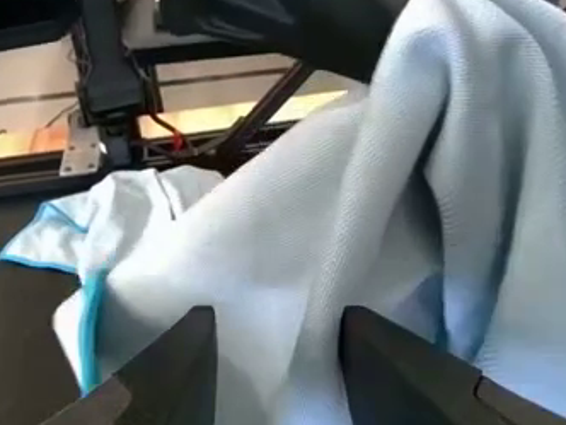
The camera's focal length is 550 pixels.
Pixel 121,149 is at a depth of 707 millimetres.
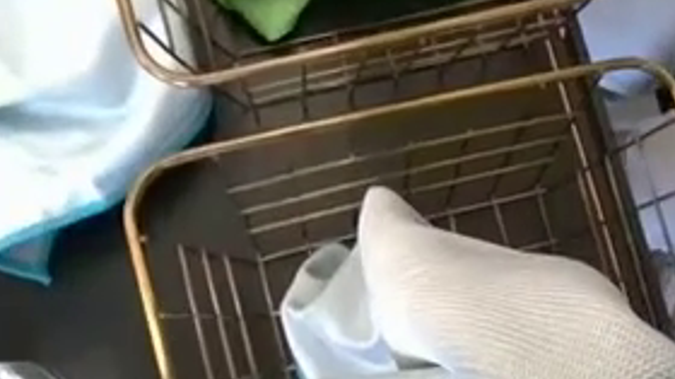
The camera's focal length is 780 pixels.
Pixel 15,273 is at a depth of 393 millimetres.
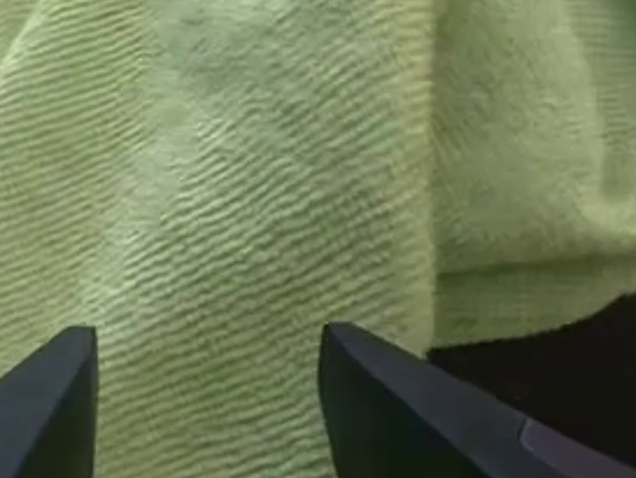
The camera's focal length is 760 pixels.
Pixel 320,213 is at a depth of 114 millimetres.
